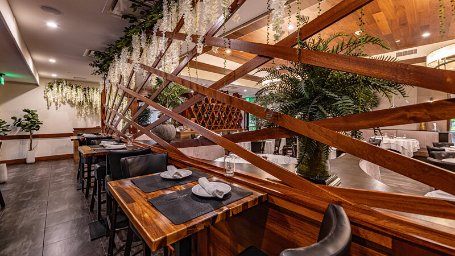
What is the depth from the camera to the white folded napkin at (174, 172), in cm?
150.9
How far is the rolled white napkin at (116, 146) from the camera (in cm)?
313.9
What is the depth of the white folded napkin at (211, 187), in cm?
114.7
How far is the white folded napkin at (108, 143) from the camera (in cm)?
359.2
